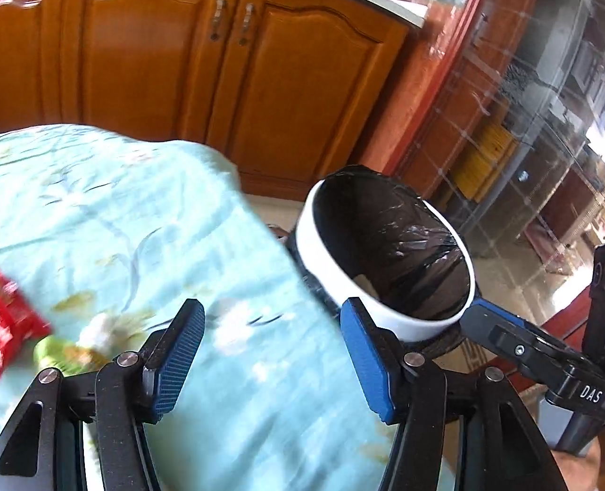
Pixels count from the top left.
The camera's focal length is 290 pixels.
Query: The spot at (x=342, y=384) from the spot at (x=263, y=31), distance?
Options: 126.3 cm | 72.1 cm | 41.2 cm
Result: 72.1 cm
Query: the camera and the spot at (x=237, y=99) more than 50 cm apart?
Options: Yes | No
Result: Yes
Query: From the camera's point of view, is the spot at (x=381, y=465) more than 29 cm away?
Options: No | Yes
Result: No
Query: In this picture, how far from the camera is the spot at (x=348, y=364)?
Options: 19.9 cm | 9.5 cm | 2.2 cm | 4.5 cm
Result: 19.9 cm
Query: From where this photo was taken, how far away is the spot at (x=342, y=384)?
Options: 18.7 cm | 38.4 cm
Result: 18.7 cm
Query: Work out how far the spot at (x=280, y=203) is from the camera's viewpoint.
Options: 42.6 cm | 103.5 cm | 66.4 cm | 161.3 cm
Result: 103.5 cm
